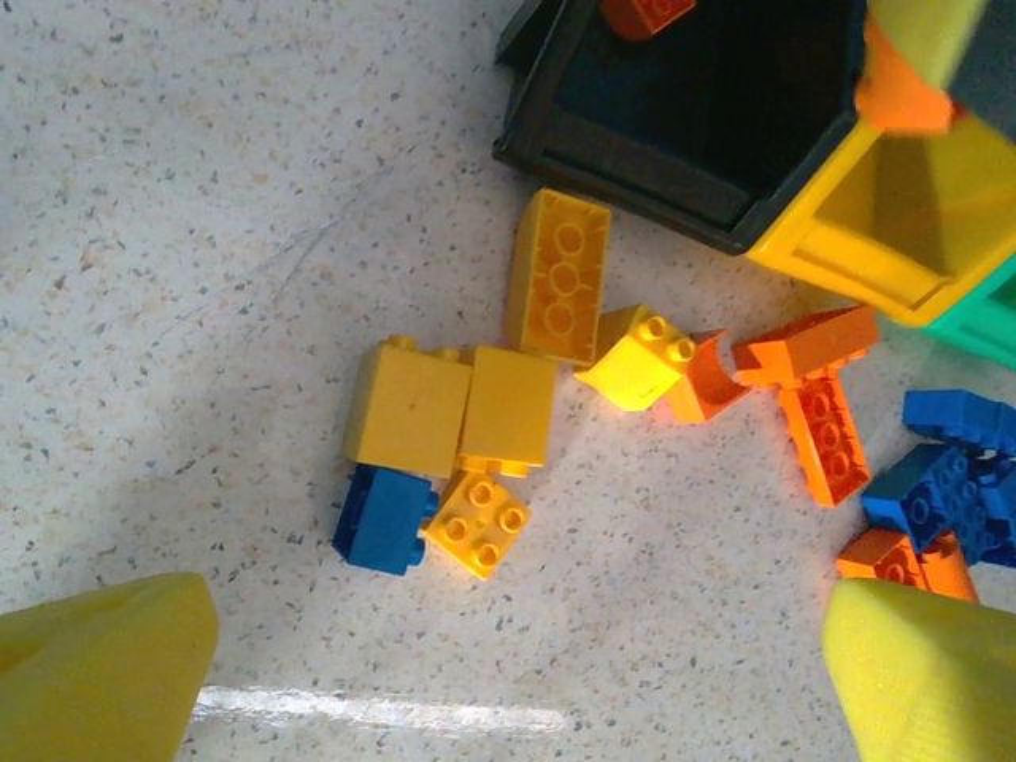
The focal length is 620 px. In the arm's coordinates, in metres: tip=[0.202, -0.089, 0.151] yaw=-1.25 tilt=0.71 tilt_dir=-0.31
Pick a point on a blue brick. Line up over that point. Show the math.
Blue brick: pixel (381, 519)
Spot straight below the gripper: (360, 516)
Offset right in the image ≈ 0.006 m
Offset up in the image ≈ -0.001 m
Image right, in the arm's axes = (cos(yaw), sin(yaw)) = (cos(-1.25), sin(-1.25)) = (0.315, -0.949)
Image up, in the arm's axes = (-sin(yaw), cos(yaw)) = (0.949, 0.315)
Move = offset right × image right + offset up × image up = 0.006 × (0.315, -0.949) + (-0.001) × (0.949, 0.315) = (0.001, -0.006) m
New position = tip + move = (0.202, -0.089) + (0.001, -0.006) = (0.203, -0.095) m
Length of the move = √(0.001² + (-0.006)²) = 0.006 m
Lined up already (within 0.02 m)? 0.006 < 0.02, so yes
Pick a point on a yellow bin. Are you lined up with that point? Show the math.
Yellow bin: pixel (865, 262)
Spot straight below the gripper: (360, 516)
Offset right in the image ≈ 0.223 m
Offset up in the image ≈ 0.104 m
Image right, in the arm's axes = (cos(yaw), sin(yaw)) = (cos(-1.25), sin(-1.25)) = (0.315, -0.949)
Image up, in the arm's axes = (-sin(yaw), cos(yaw)) = (0.949, 0.315)
Move = offset right × image right + offset up × image up = 0.223 × (0.315, -0.949) + 0.104 × (0.949, 0.315) = (0.169, -0.179) m
New position = tip + move = (0.202, -0.089) + (0.169, -0.179) = (0.371, -0.268) m
Length of the move = √(0.169² + (-0.179)²) = 0.246 m
Lined up (within 0.02 m)? 0.246 ≥ 0.02, so no
